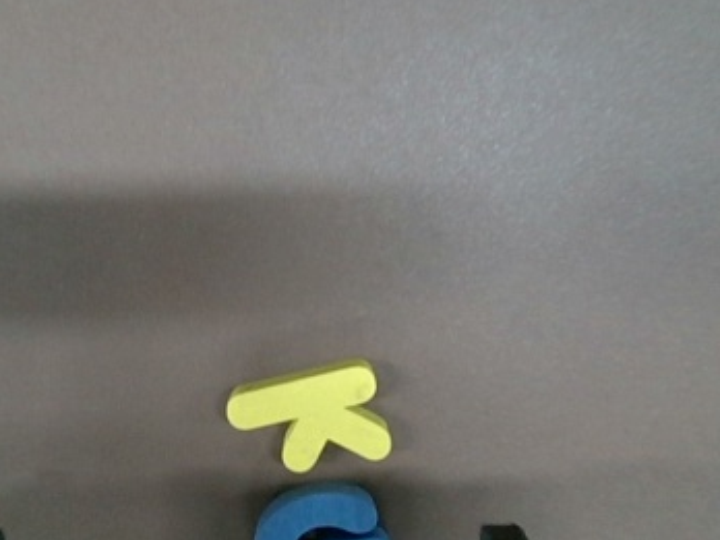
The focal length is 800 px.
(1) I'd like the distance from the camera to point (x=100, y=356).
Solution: 7.0 inches
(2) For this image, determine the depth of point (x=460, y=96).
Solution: 6.9 inches
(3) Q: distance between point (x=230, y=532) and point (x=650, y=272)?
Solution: 4.4 inches
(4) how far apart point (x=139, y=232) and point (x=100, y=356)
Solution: 1.2 inches
